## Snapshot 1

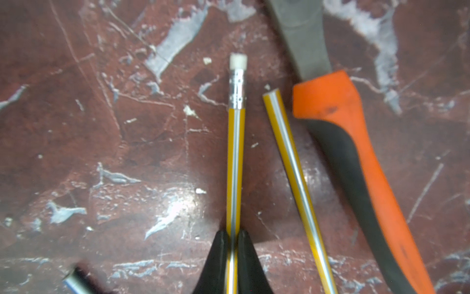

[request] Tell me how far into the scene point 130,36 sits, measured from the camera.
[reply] 70 millimeters
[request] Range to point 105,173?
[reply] 89 millimeters
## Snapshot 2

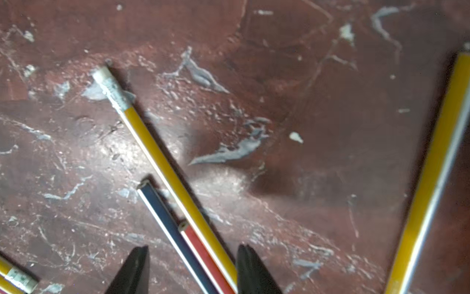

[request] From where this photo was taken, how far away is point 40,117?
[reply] 109 millimeters
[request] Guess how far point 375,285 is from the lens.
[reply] 138 millimeters
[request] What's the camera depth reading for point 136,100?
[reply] 105 millimeters
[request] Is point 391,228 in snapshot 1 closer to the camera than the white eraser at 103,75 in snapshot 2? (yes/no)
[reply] yes
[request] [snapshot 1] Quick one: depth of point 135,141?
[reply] 83 millimeters
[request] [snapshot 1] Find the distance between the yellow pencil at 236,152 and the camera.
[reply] 79 millimeters
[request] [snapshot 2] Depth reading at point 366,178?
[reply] 115 millimeters
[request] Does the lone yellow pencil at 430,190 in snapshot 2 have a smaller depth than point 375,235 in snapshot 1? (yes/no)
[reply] no
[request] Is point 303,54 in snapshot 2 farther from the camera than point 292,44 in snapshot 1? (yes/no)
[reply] yes
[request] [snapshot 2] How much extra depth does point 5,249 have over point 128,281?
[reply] 75 millimeters
